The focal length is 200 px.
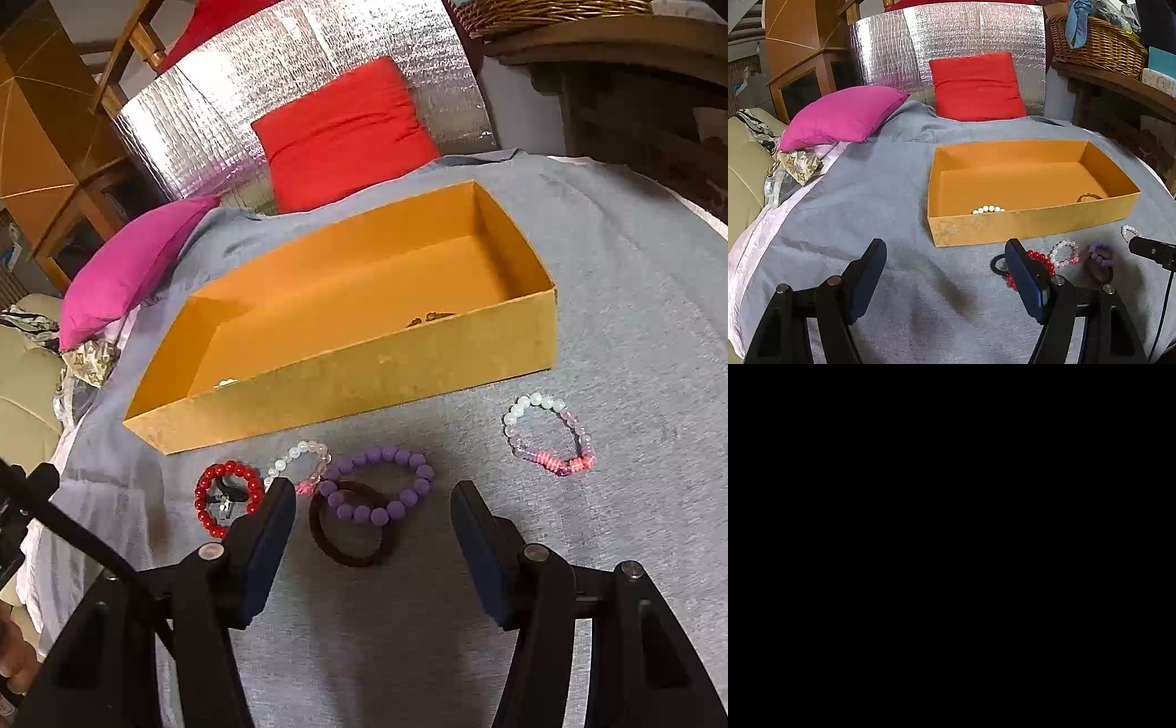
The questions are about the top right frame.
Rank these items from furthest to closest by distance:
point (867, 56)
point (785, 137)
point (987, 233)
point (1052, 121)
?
point (867, 56)
point (1052, 121)
point (785, 137)
point (987, 233)

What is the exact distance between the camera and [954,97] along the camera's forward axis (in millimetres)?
786

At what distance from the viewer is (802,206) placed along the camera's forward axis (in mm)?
362

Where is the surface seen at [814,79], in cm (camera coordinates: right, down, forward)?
(-63.1, -49.1, 64.4)

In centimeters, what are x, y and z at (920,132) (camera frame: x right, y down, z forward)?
(-9.5, -15.0, 57.0)

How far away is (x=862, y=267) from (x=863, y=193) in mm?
346

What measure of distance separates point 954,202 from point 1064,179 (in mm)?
234

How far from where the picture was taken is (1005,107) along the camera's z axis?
30.19 inches

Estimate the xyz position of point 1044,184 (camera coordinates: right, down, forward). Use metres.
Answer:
(0.181, 0.003, 0.349)

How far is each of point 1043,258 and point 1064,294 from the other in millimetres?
182

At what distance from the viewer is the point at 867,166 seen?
0.49 m

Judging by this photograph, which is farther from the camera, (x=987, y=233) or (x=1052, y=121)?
(x=1052, y=121)

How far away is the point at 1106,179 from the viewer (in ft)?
1.03

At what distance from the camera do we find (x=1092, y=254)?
0.20m

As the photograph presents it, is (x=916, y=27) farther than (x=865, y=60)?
No

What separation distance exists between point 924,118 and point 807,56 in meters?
0.67

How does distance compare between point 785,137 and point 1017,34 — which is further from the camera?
point 1017,34

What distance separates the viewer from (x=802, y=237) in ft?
0.95

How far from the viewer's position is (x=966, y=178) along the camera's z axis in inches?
15.46

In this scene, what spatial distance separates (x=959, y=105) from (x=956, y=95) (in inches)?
2.15

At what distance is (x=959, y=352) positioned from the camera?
14.5cm

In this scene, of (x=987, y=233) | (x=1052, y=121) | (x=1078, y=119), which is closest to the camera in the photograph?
(x=987, y=233)

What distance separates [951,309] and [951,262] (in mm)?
68
